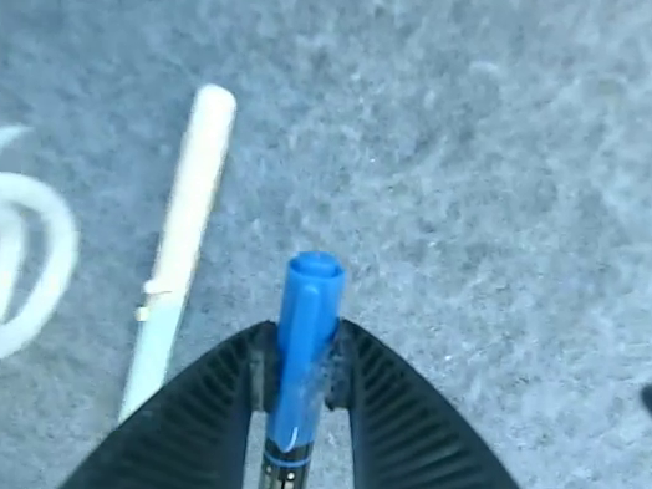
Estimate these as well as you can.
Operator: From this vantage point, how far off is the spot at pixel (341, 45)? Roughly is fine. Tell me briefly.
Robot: Estimated at 17 cm.
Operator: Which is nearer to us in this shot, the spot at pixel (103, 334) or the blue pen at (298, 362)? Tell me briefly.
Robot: The blue pen at (298, 362) is closer.
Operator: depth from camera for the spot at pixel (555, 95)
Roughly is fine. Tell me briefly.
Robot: I'd estimate 17 cm.
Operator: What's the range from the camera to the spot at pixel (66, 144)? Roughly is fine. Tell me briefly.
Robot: 18 cm from the camera.
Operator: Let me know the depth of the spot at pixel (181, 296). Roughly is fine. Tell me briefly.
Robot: Maybe 19 cm.
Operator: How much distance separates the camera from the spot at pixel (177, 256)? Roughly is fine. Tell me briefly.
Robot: It's roughly 18 cm from the lens.
